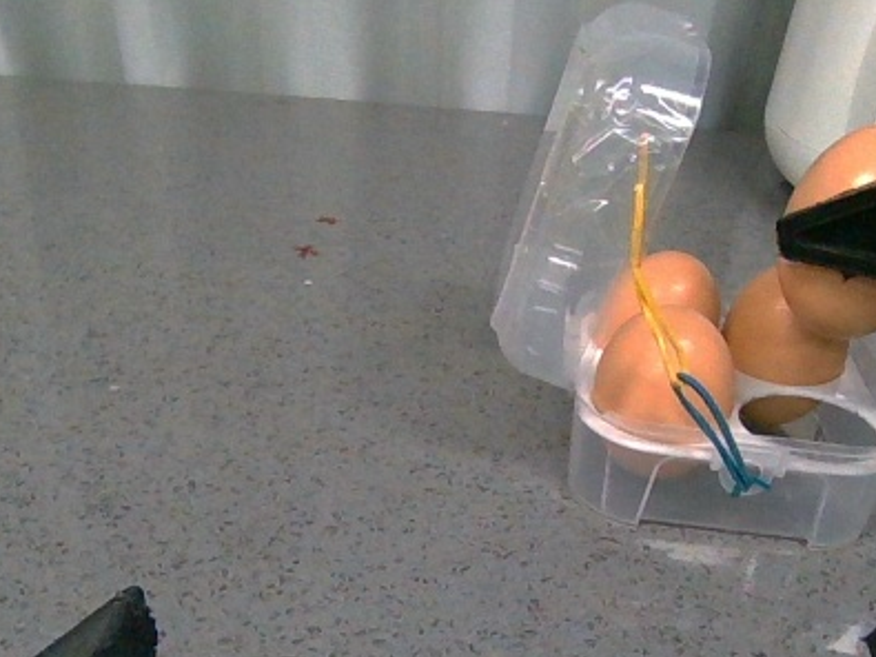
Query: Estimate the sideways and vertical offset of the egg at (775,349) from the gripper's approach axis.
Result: 10.3 centimetres to the right / 5.1 centimetres down
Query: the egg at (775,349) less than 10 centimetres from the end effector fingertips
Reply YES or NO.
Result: NO
